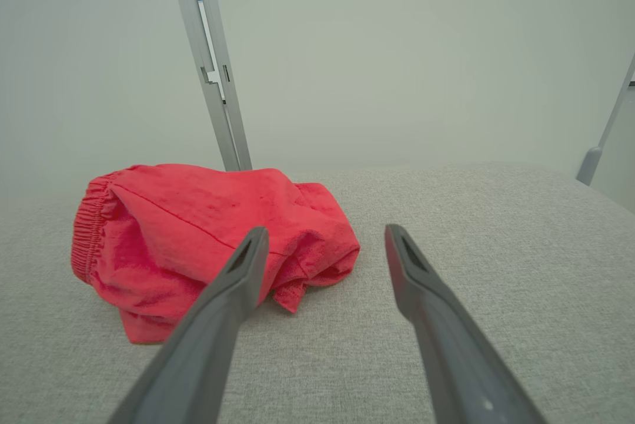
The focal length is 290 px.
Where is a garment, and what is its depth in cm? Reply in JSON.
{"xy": [192, 236], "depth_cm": 19.8}
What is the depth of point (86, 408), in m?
0.174
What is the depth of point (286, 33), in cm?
61.9
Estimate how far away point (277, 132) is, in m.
0.734
